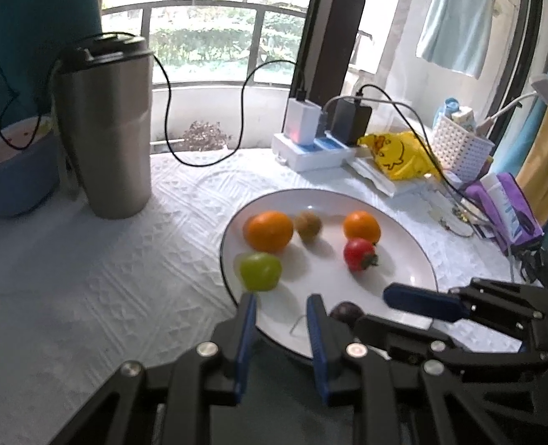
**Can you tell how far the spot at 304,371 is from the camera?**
Roughly 14.5 cm from the viewpoint.

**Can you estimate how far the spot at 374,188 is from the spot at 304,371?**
My estimate is 26.9 cm.

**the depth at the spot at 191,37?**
Approximately 138.3 cm.

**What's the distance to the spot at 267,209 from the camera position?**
About 22.9 cm from the camera.

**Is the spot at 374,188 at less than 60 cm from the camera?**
Yes.

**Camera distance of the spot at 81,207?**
Estimated at 22.1 cm.

